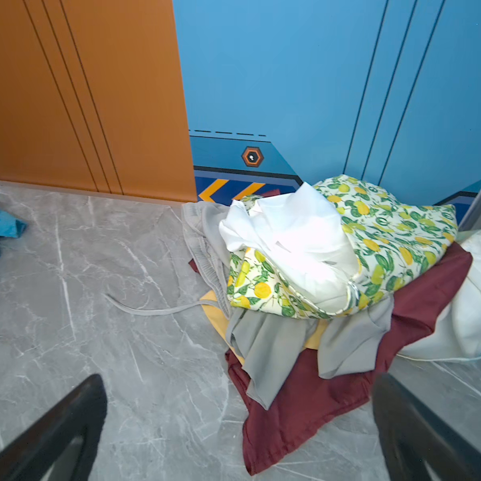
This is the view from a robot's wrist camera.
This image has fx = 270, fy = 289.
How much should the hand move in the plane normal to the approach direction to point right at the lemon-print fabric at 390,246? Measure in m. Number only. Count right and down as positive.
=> (+0.194, +0.079)
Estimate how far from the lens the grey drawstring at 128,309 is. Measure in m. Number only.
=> 0.434
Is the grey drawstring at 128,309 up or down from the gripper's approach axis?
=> down
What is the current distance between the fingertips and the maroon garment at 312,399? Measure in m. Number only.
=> 0.286
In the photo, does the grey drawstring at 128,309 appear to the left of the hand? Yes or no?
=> yes
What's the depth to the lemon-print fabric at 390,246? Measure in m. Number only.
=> 0.338
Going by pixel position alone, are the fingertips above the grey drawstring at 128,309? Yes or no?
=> no
